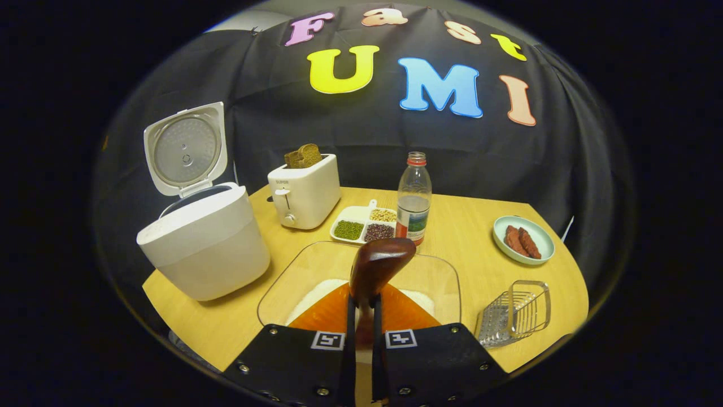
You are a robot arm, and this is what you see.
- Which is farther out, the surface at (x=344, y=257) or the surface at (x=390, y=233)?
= surface at (x=390, y=233)
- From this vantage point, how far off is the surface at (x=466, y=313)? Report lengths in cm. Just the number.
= 21.8
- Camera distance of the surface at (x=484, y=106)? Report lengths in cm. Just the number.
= 50.0
